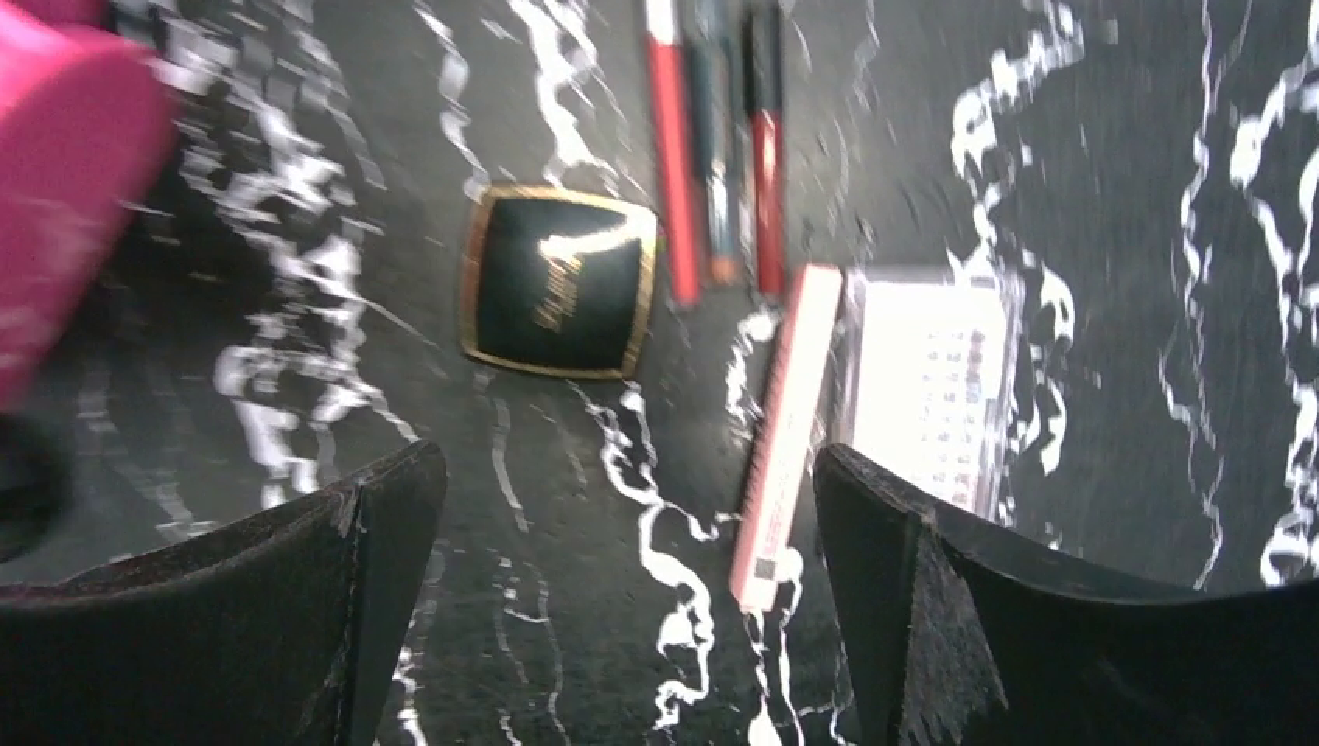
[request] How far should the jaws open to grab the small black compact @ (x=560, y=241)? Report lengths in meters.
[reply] 0.066 m
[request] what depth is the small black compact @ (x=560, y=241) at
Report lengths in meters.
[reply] 0.234 m
